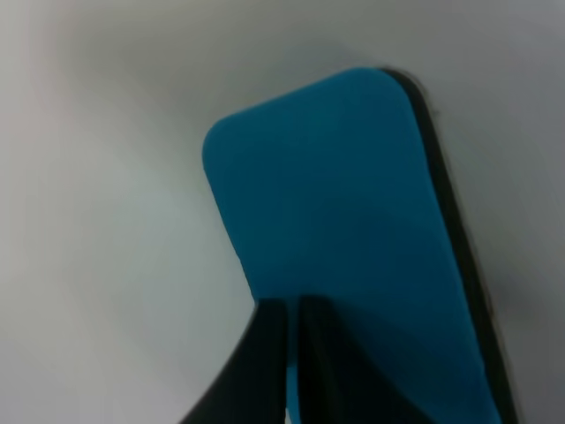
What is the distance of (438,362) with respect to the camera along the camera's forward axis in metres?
0.112

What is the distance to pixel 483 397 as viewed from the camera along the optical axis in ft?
0.354

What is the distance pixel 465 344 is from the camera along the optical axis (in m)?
0.110

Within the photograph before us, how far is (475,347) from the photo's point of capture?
0.109m

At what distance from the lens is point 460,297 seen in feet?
0.356

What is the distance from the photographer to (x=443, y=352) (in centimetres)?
11.2

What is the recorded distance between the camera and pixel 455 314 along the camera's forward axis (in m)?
0.110

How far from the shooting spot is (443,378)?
0.112 m
